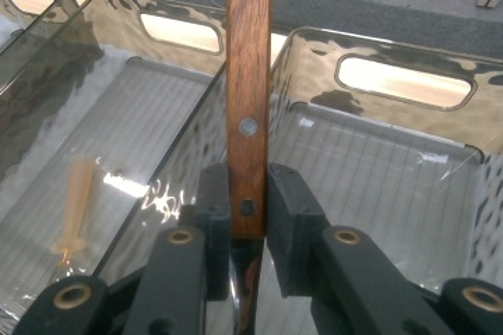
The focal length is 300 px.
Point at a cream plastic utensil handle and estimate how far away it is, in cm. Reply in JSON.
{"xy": [69, 243], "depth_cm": 22.3}
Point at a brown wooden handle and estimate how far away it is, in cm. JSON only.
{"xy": [248, 80], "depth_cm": 8.7}
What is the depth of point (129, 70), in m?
0.323
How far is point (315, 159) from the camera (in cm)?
24.4
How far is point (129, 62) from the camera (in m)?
0.329
